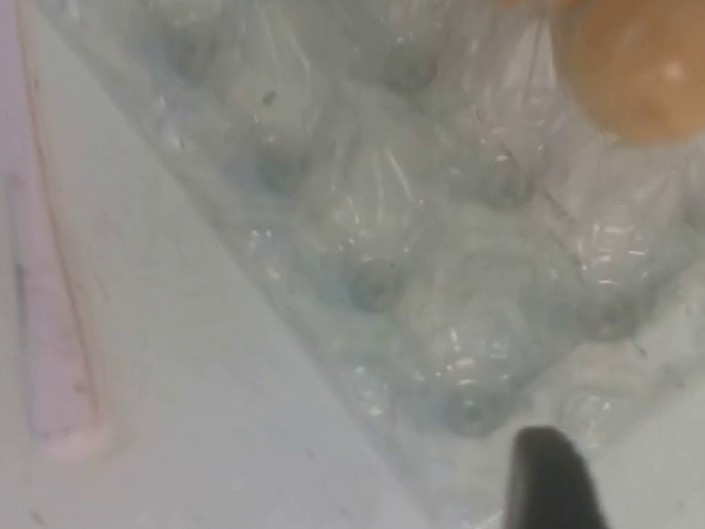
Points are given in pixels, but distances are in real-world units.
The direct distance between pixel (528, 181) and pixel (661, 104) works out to 1.9 inches.
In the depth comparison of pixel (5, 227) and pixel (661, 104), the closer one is pixel (661, 104).
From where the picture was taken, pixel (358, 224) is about 11.6 inches away.
